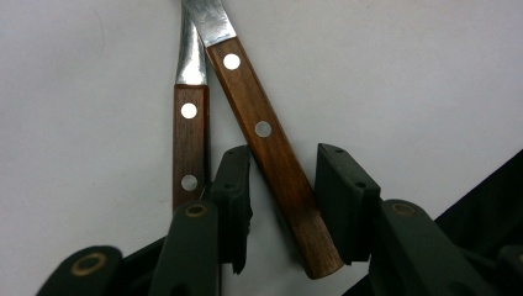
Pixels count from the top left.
The estimate for the length of the brown wooden handle at column 262, row 130 is 8.9 cm.
The width of the brown wooden handle at column 262, row 130 is 1.3 cm.
